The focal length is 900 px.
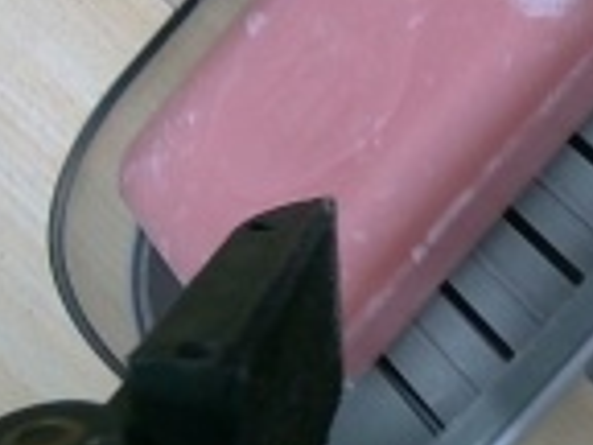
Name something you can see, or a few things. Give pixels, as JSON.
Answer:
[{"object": "translucent smoky lid", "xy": [100, 179]}, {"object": "soap bar", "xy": [380, 96]}]

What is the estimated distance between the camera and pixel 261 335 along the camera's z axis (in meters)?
0.075

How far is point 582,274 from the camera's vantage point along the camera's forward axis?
0.152 metres

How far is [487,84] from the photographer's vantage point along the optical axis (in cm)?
13.4

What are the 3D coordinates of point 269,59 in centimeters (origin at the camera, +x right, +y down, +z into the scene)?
(-0.4, -2.7, 15.4)

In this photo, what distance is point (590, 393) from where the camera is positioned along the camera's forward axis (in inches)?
7.20

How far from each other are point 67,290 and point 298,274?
0.138m

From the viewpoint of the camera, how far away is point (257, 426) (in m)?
0.074

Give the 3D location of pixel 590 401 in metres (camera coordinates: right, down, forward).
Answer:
(0.062, 0.038, 0.183)

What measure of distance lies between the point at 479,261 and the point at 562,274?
15mm

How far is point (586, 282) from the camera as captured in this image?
0.476 ft

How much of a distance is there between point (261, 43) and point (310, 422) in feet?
0.276

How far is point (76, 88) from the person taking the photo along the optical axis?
0.211 meters

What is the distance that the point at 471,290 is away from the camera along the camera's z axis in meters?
0.159

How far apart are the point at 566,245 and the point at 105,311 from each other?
107mm
